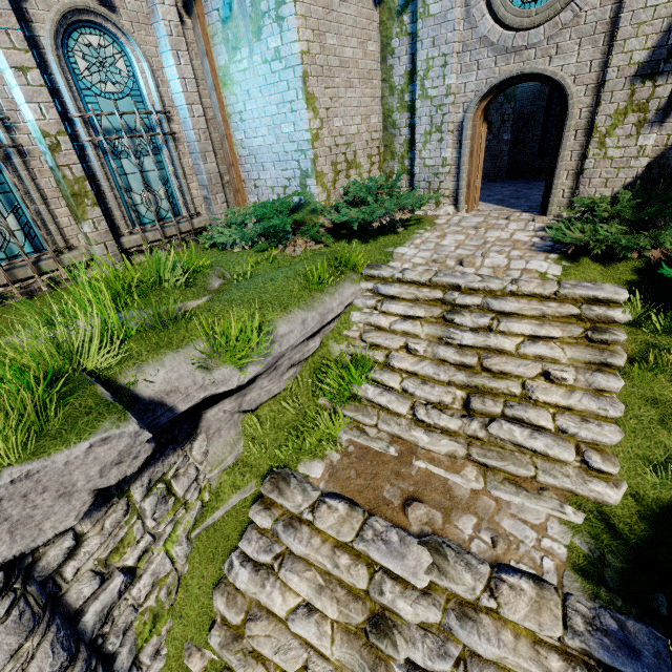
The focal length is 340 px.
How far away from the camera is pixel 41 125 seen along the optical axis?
5.91 metres

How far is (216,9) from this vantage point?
292 inches

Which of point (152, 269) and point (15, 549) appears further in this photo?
point (152, 269)

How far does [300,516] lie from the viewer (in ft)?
15.6

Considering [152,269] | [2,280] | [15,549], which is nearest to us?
[15,549]

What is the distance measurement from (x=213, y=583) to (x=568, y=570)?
460 centimetres

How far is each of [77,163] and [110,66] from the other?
2.27m

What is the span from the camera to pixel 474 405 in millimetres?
5152

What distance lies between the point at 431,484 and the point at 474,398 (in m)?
1.46

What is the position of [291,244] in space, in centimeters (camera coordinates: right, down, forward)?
(-110, -226, 827)

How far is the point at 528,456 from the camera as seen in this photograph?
467 cm

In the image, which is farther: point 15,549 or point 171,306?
point 171,306

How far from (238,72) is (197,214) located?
135 inches

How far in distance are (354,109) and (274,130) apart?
209cm

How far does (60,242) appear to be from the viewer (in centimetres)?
676

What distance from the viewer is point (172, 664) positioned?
175 inches

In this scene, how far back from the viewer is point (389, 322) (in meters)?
6.43

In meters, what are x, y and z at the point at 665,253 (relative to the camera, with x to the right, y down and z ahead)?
(5.44, -1.36, 5.55)

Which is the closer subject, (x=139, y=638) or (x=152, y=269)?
(x=139, y=638)

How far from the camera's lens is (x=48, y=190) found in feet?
21.4

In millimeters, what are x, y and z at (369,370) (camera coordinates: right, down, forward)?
(603, 622, 6121)

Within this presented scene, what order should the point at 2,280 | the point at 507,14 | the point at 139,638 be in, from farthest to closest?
the point at 507,14 > the point at 2,280 > the point at 139,638

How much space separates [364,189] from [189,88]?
4583mm
